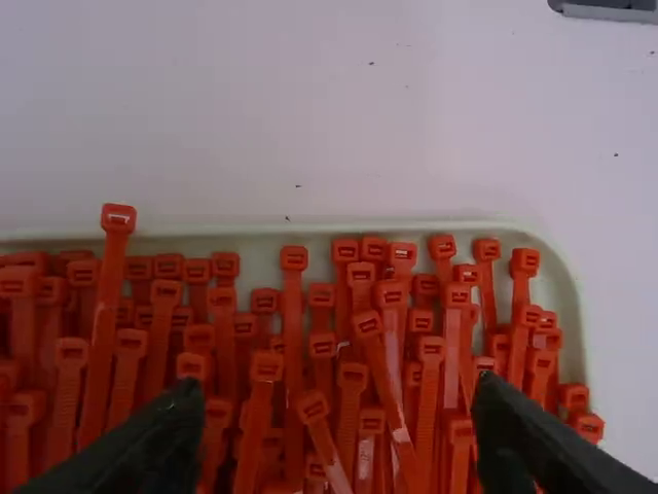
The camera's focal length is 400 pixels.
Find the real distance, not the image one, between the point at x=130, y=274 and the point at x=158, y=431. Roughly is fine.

approx 3 in

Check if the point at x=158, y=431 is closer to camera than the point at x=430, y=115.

yes

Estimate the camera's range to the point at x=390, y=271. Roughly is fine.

6 in.

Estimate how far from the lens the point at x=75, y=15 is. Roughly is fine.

Maybe 6 in.

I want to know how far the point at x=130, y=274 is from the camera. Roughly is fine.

The depth is 5 in.

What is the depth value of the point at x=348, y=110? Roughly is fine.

Roughly 6 in.

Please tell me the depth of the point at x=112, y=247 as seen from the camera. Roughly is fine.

Close to 5 in.

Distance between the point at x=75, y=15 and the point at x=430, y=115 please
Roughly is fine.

roughly 5 in

